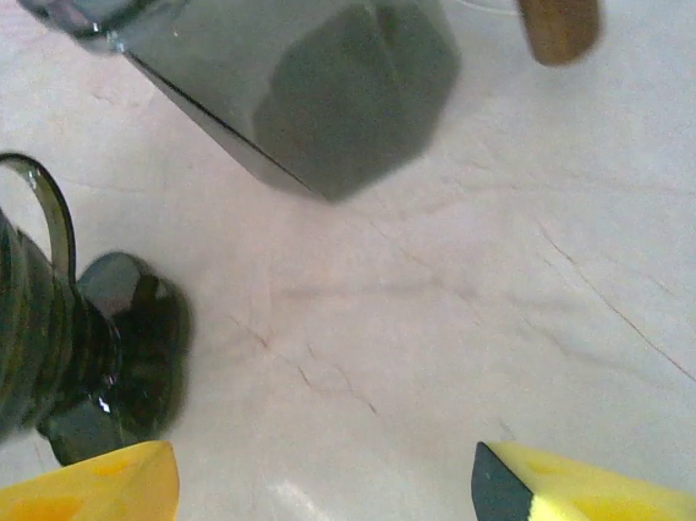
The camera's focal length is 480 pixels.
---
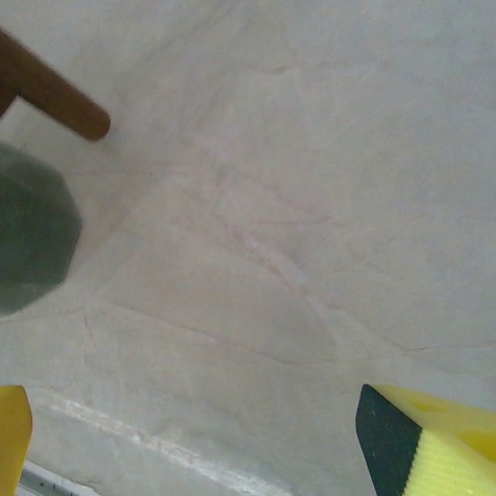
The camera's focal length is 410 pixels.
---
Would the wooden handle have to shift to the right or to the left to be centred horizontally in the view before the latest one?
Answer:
left
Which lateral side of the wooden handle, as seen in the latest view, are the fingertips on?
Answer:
right
